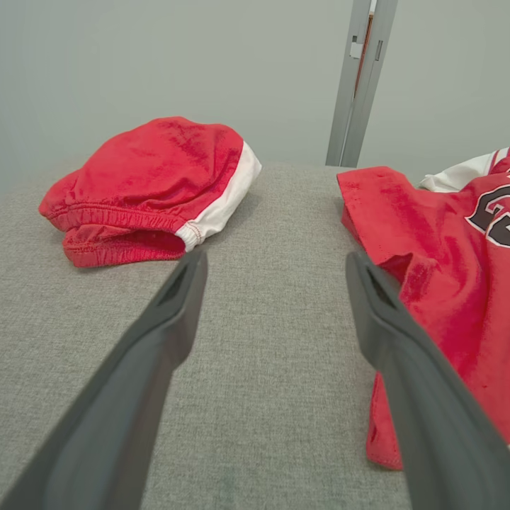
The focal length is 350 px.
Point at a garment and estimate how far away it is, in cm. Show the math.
Position in the image: (154, 193)
Endpoints: (64, 248), (241, 137)
Apparent size = sqrt((241 - 64)^2 + (248 - 137)^2) = 209 px
Physical size ≈ 17.6 cm
Distance from the camera = focal length * physical size / apparent size = 350 * 17.6 / 209 = 29.5 cm
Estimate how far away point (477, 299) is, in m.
0.232
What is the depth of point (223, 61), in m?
0.664
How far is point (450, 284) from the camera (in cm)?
24.7
